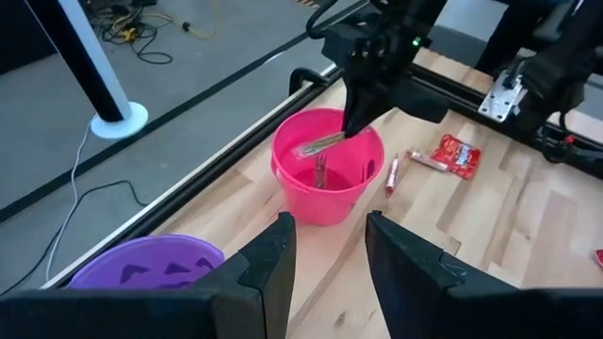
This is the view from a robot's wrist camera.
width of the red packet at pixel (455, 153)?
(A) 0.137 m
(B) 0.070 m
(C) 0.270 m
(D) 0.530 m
B
